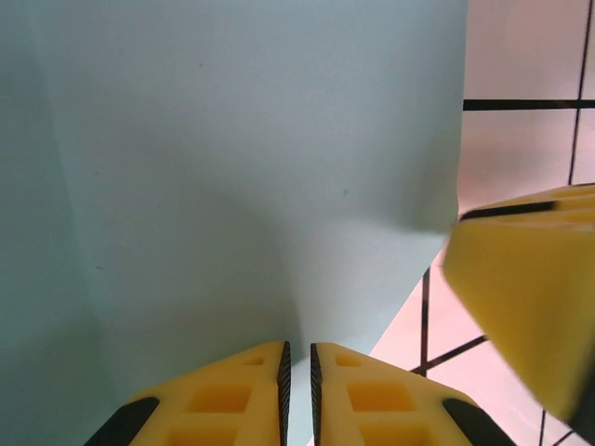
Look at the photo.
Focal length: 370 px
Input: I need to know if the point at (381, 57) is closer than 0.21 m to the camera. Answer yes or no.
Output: Yes
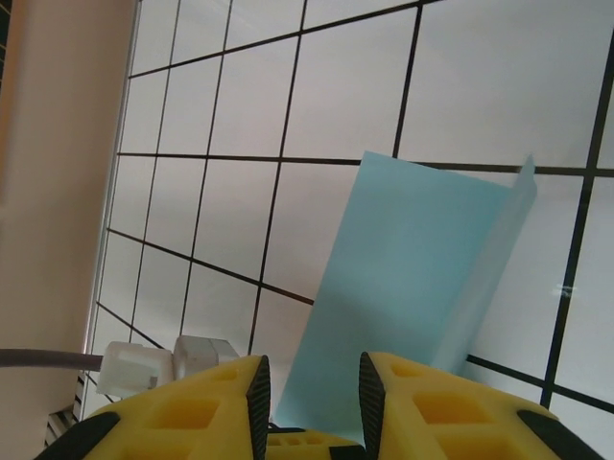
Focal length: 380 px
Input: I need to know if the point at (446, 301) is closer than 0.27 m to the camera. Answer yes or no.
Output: Yes
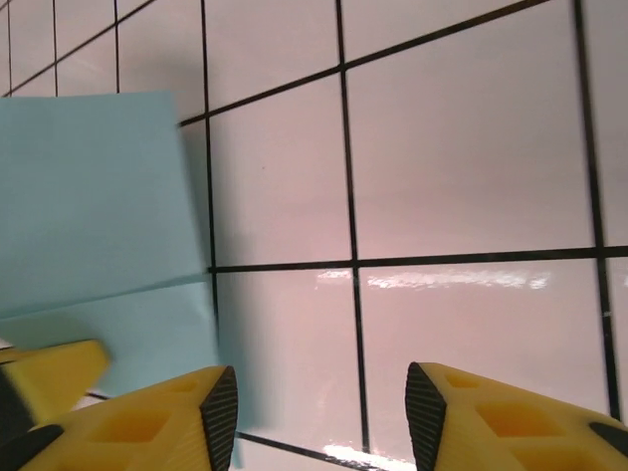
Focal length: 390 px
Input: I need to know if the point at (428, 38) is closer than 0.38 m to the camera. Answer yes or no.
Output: Yes
